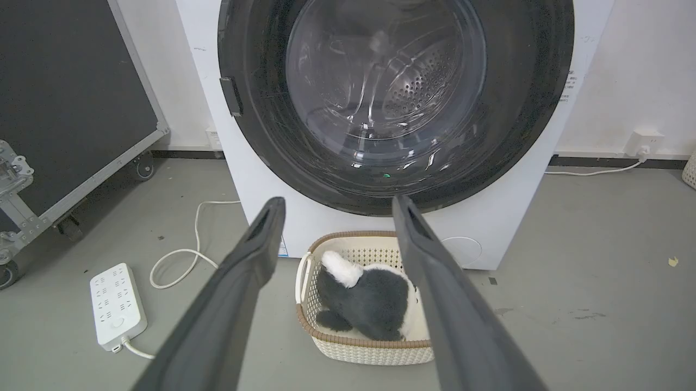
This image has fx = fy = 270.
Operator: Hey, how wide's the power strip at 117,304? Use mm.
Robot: 112 mm wide.
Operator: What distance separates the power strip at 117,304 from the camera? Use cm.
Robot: 62.4 cm or so.
